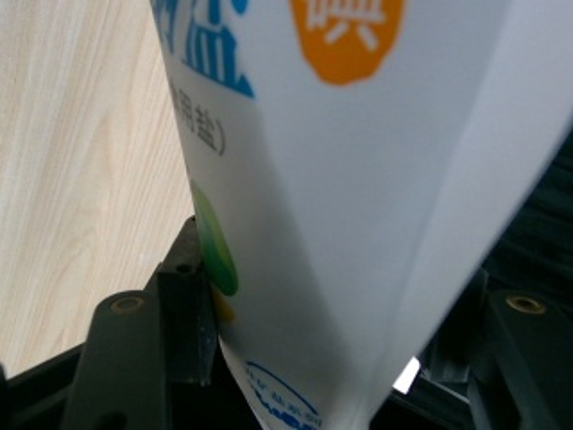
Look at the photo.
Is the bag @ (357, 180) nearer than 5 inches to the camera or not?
yes
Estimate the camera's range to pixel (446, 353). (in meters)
0.08 meters
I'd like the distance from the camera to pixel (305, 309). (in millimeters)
69 millimeters
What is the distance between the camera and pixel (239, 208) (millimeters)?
65 millimeters
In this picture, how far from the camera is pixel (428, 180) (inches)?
2 inches
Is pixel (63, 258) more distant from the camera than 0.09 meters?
yes
